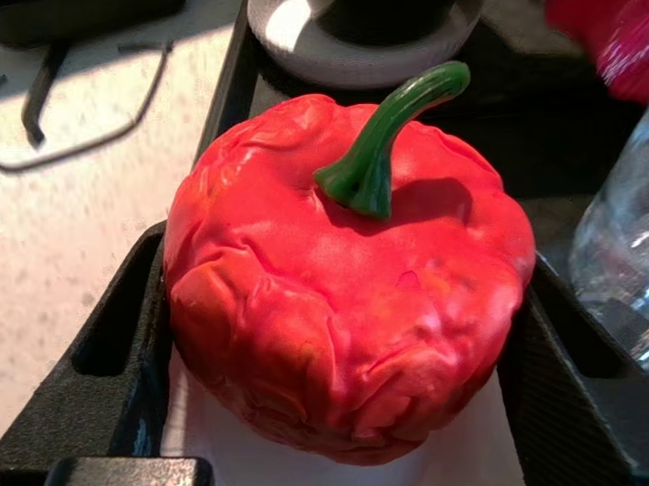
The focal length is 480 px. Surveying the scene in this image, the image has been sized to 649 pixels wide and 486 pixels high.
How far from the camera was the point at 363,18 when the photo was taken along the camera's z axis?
0.847ft

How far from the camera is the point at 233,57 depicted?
0.24 metres

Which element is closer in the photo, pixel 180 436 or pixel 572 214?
pixel 180 436

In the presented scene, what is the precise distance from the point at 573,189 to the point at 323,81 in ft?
0.41

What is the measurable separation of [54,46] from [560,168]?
0.29 meters

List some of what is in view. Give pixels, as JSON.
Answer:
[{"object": "black cable", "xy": [39, 96]}, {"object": "curved green stem", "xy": [385, 143]}]

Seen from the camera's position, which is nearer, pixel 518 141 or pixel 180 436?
pixel 180 436

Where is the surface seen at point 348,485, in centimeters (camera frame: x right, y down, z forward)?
(0.7, 7.2, 14.2)

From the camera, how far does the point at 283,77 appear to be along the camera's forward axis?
0.26 meters

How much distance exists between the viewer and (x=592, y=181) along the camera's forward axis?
8.40 inches

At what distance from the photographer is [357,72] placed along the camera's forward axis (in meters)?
0.23

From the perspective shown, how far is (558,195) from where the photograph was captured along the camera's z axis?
0.21m

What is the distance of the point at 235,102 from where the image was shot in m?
0.23

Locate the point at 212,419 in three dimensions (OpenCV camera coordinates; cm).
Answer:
(-3.6, 5.6, 14.9)

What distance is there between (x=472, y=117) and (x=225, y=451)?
18.5 cm

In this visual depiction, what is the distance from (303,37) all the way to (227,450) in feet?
0.70

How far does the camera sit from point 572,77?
0.24 meters

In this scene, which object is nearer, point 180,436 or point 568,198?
point 180,436
